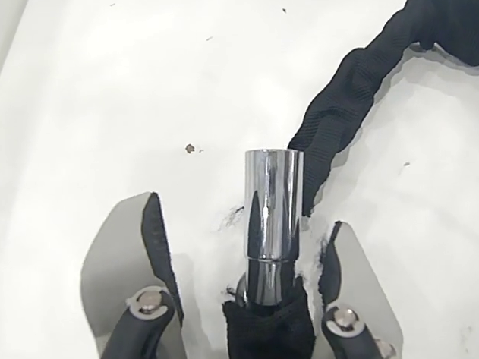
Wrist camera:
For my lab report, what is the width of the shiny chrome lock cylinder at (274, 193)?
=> 15 mm
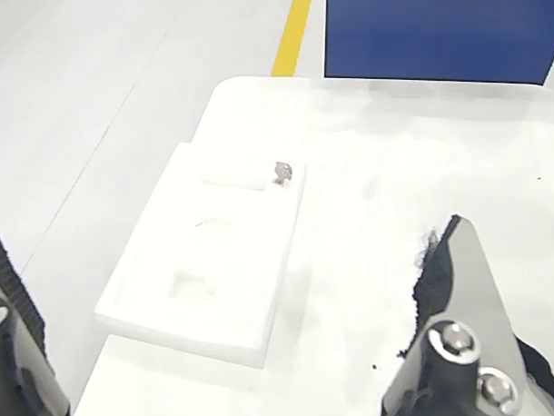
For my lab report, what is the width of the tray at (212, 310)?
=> 204 mm
